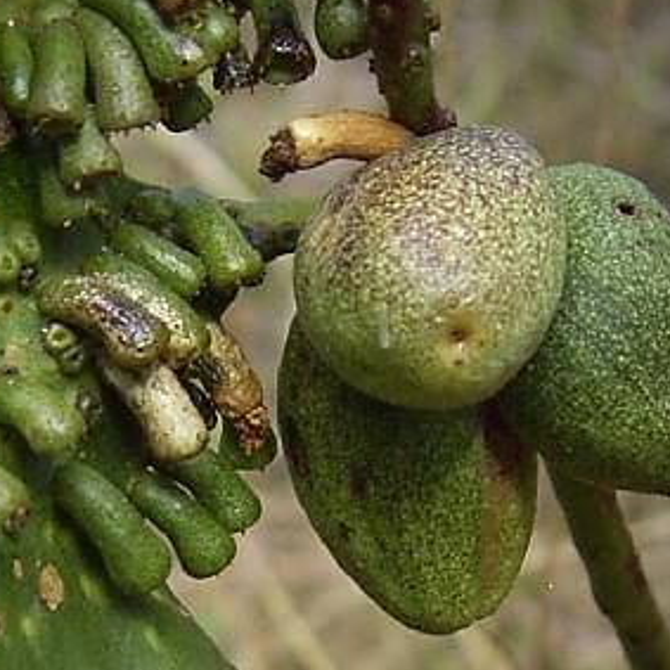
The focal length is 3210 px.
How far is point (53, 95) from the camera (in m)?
0.180
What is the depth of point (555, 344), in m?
0.187
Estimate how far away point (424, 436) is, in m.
0.188
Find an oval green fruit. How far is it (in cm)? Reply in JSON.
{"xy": [633, 349], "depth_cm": 18.4}
